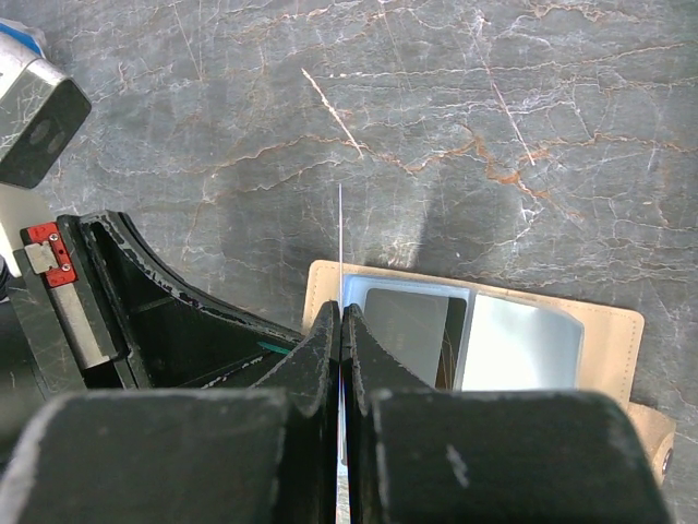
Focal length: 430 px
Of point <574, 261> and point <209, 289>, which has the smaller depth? Of point <574, 261> and point <209, 289>, nearest the camera position is point <574, 261>.
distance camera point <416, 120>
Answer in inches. From the viewpoint of this photo, point <416, 120> is 9.1 in away.
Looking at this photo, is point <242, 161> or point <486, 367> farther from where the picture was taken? Looking at point <242, 161> and point <486, 367>, the one further back is point <242, 161>.
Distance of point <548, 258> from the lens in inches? The range from the camera to point <548, 258> is 8.1 in.
